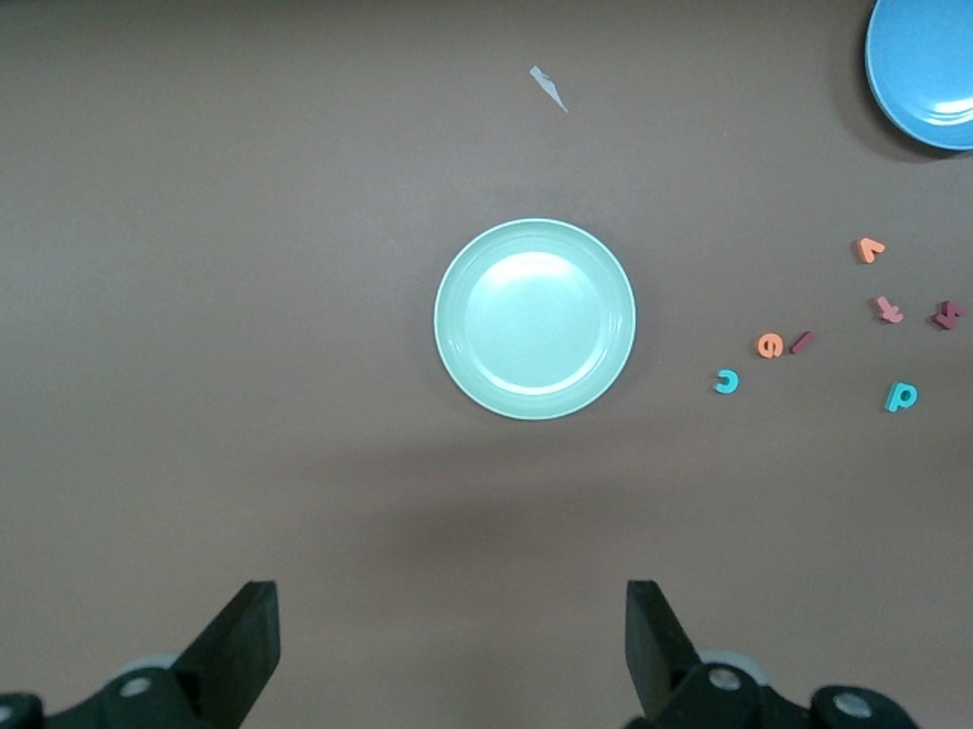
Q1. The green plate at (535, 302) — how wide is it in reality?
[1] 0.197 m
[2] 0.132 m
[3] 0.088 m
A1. 1

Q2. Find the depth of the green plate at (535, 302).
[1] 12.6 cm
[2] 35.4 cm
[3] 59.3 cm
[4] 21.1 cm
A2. 3

